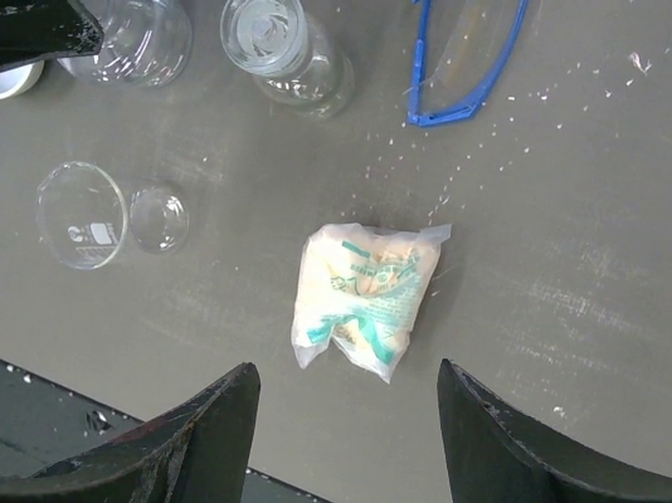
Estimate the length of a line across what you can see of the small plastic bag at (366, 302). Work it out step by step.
Actual size ~ 8.1 cm
Edge pixels: (356, 365), (378, 229)
Apparent size = sqrt((378 - 356)**2 + (365 - 229)**2) = 138 px
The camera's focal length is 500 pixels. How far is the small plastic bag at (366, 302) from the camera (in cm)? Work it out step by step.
Depth = focal length * actual size / apparent size = 500 * 8.1 / 138 = 29.3 cm
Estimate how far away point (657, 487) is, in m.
0.061
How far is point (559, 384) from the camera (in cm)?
29.2
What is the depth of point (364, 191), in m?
0.300
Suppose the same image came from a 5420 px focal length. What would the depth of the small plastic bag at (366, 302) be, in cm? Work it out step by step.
Depth = focal length * actual size / apparent size = 5420 * 8.1 / 138 = 318.1 cm
